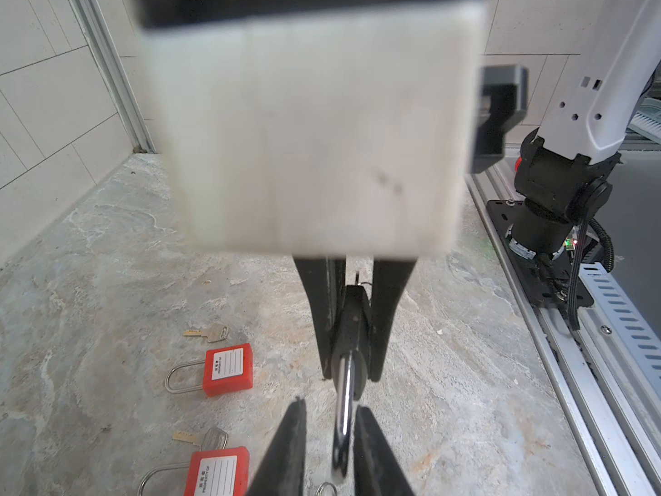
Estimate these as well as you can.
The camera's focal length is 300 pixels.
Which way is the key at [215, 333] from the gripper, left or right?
left
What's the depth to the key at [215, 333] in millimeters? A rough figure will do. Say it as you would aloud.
three hundred sixty-one millimetres
